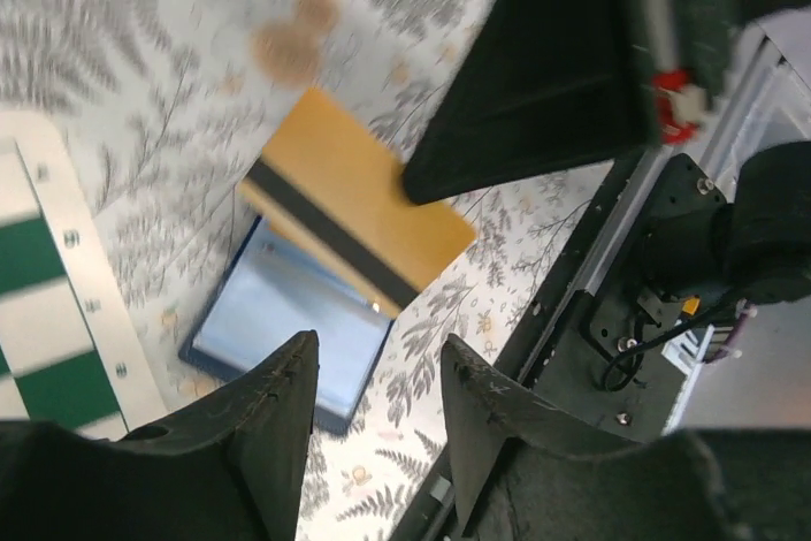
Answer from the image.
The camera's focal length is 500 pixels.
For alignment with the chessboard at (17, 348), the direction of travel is left.
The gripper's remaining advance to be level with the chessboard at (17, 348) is 4.7 cm.
